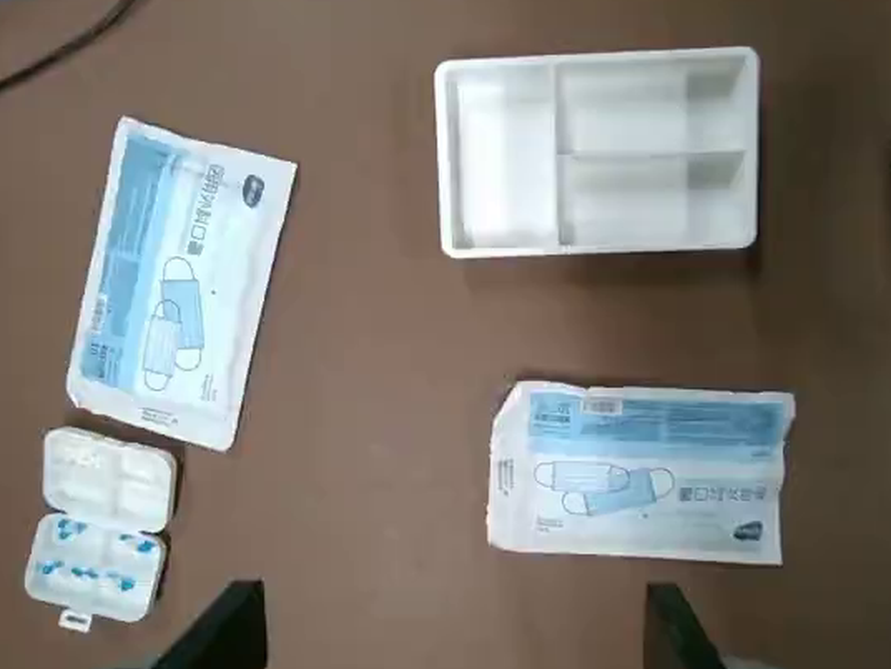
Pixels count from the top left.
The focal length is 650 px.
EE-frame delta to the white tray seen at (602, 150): Right by 9 centimeters, up by 19 centimeters, forward by 38 centimeters
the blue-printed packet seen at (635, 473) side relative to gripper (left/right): Right
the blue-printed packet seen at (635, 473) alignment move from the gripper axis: Right by 12 centimeters, down by 7 centimeters
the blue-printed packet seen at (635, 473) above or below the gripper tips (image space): Above
